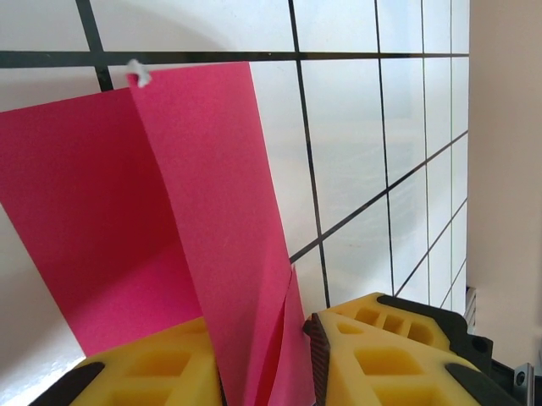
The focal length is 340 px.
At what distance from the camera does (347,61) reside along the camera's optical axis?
20.4 cm

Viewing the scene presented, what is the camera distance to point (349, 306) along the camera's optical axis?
0.540 feet

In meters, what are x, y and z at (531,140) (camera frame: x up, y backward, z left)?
(0.096, -0.496, -0.392)

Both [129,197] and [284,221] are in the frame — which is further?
[284,221]

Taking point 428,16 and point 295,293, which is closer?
point 295,293

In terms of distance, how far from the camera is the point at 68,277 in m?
0.094

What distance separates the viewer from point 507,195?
537mm

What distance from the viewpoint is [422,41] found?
0.301 metres

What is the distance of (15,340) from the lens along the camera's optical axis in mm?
87

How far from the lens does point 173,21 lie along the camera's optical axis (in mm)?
114

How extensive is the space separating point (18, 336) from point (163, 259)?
0.143 feet

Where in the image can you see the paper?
(203, 219)

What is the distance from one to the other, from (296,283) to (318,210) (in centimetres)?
4.3

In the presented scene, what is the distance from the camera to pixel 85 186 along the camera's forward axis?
3.74 inches

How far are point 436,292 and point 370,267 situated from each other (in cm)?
20.7

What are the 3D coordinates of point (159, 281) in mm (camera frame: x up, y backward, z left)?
(-26, -115, 38)

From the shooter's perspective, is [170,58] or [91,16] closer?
[91,16]

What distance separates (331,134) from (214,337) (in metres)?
0.151
